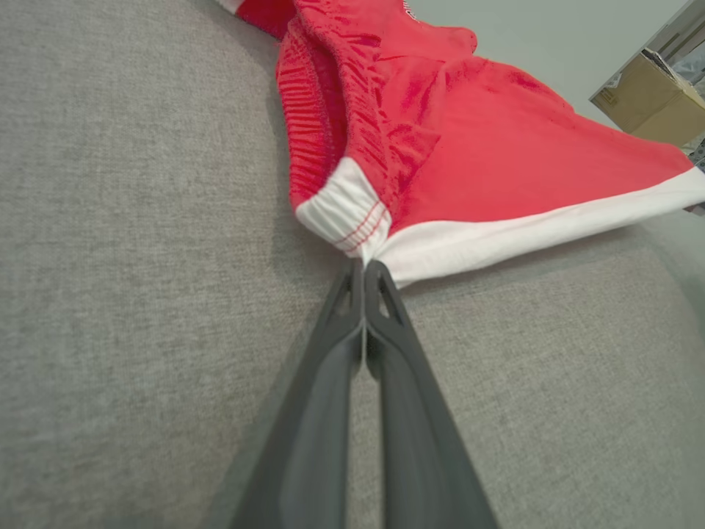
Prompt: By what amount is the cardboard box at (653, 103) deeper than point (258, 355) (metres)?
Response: 0.81 m

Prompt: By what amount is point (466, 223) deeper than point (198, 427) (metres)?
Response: 0.07 m

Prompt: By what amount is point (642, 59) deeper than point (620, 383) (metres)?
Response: 0.74 m

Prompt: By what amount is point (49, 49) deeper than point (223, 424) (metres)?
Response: 0.03 m

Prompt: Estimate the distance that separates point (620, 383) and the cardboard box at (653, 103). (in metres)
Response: 1.11 m

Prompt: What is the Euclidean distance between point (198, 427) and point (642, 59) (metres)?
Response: 1.31 m

